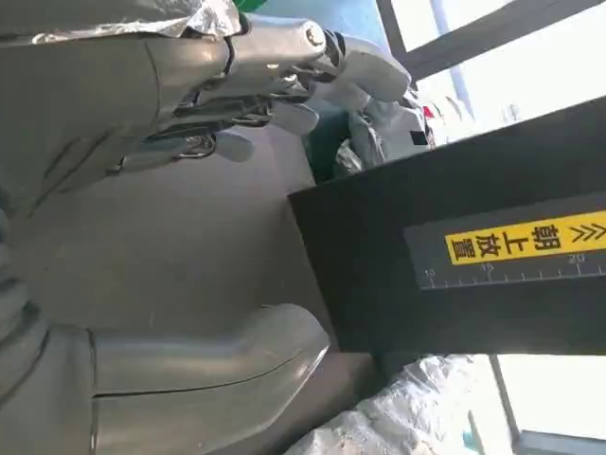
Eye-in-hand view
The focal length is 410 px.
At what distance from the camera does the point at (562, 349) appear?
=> The camera sees the point at (562, 349) at a depth of 26.0 centimeters.
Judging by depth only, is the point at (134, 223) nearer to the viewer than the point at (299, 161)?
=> Yep
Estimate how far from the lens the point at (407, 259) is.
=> The point at (407, 259) appears at a camera distance of 30.8 centimeters.
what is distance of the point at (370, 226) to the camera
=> Seen from the camera, the point at (370, 226) lies at a depth of 31.9 centimeters.
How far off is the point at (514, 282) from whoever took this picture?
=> The distance between the lens and the point at (514, 282) is 26.8 centimeters.
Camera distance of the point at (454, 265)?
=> From the look of it, the point at (454, 265) is 28.9 centimeters from the camera.
